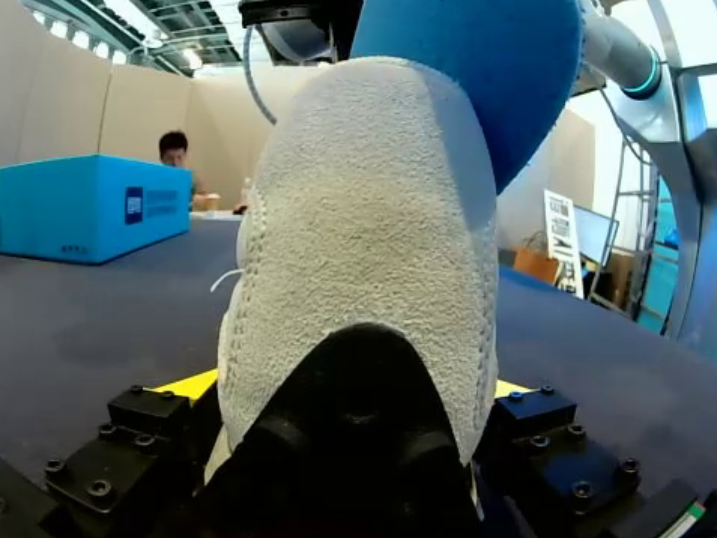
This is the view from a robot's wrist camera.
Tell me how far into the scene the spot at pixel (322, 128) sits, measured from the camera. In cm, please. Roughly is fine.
Approximately 6 cm.
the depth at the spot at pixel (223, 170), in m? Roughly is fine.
Looks like 2.29 m.
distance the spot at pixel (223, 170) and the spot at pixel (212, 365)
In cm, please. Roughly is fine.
Around 250 cm.
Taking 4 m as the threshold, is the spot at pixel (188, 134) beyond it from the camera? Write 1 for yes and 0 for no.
0
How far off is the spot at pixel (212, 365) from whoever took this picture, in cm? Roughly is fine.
Around 16 cm.
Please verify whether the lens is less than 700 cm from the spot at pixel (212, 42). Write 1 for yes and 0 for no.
1
